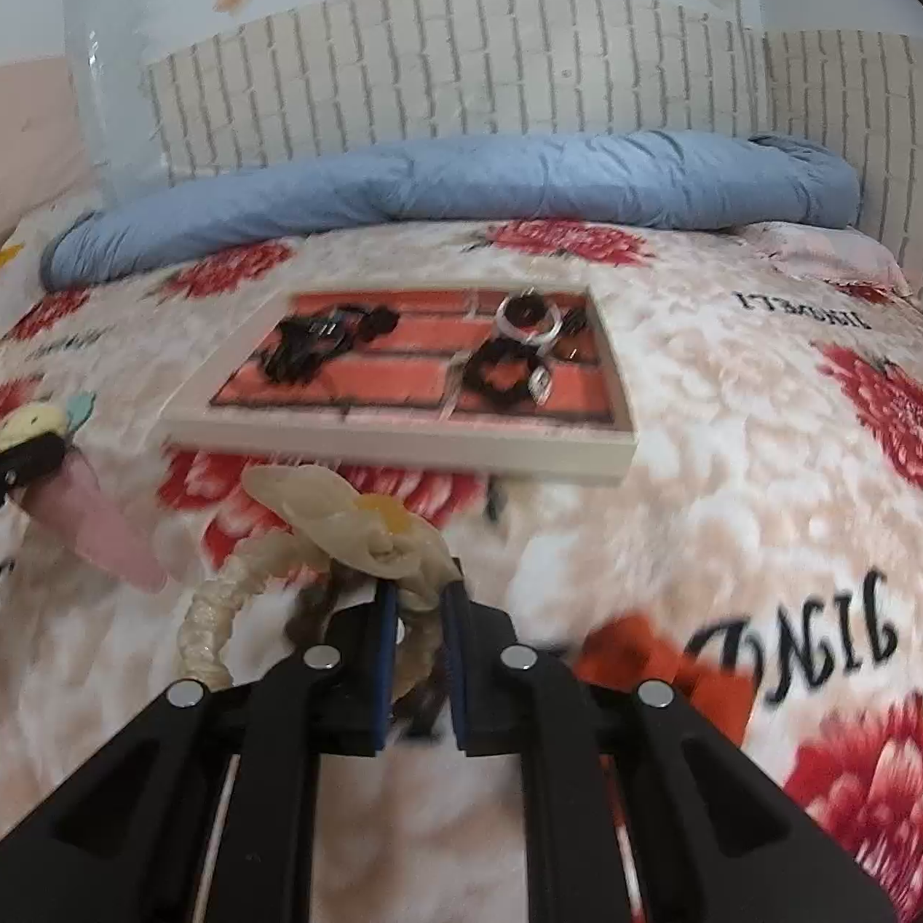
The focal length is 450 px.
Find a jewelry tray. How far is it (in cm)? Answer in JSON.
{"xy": [389, 402], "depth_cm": 33.0}
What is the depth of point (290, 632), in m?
0.197
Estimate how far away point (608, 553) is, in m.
0.218
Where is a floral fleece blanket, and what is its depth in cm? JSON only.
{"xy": [793, 523], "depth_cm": 20.0}
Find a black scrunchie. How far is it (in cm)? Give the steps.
Location: (494, 352)
Edges: (468, 359), (528, 382)
Size in the image = √((528 − 468)² + (382 − 359)²) = 64 px
True size ≈ 4.8 cm
Depth = focal length × true size / size in the image = 450 × 4.8 / 64 = 33.8 cm
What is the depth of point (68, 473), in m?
0.164
